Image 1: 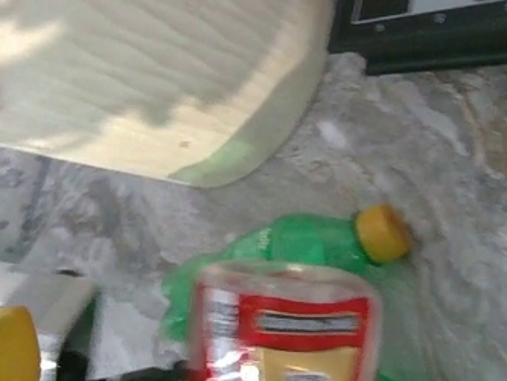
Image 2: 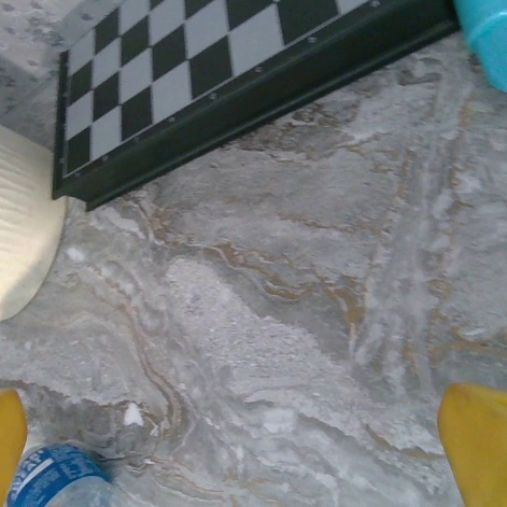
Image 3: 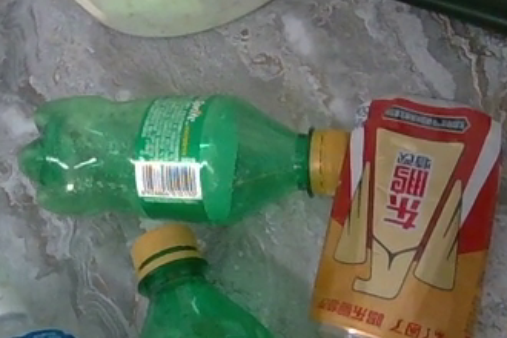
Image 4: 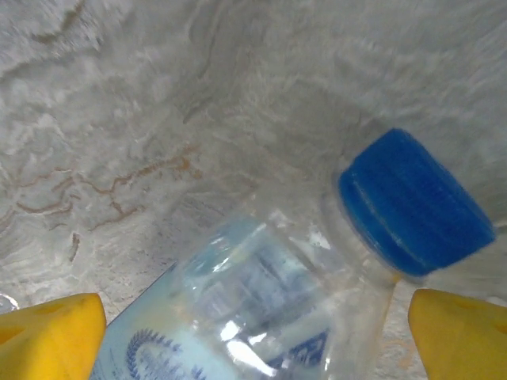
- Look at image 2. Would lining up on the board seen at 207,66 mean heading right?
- No.
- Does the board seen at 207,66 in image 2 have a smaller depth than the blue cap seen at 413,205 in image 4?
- No.
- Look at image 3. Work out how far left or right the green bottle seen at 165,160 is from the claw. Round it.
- Left: 0.02m.
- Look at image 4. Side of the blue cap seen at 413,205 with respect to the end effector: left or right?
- Right.
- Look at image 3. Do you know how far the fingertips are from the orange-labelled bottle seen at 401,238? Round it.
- 0.13m.
